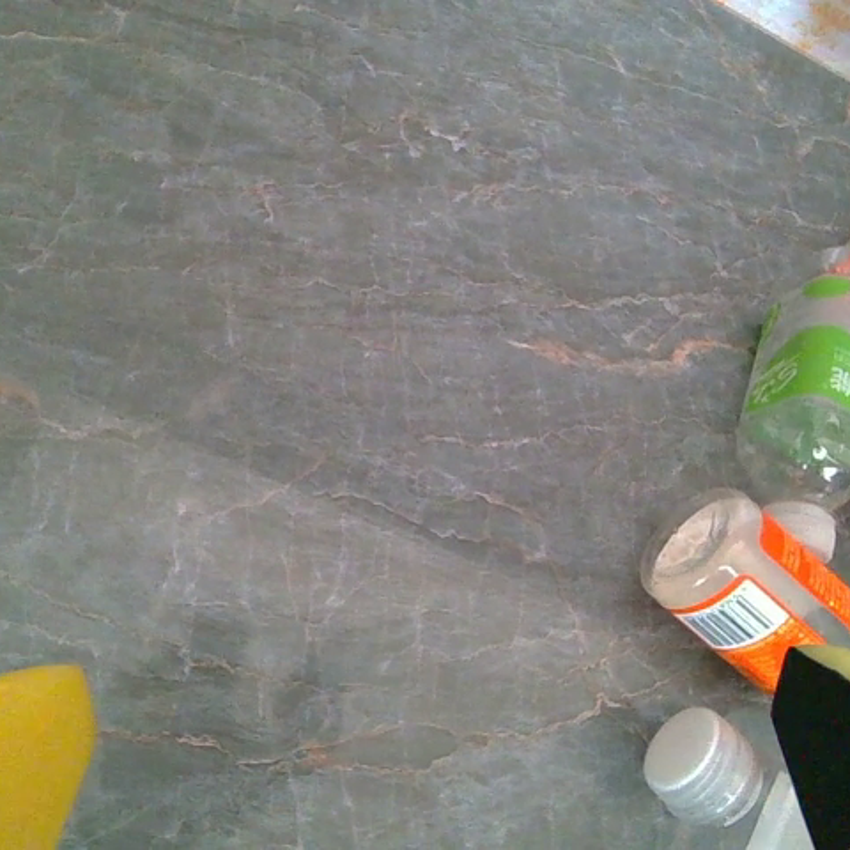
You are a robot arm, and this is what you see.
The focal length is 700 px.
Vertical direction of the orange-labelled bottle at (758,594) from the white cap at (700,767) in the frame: up
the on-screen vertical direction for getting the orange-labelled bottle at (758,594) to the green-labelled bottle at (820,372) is up
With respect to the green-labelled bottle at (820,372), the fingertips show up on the left side of the frame.
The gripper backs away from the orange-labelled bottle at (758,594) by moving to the left.
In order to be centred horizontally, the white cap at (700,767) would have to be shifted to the left.
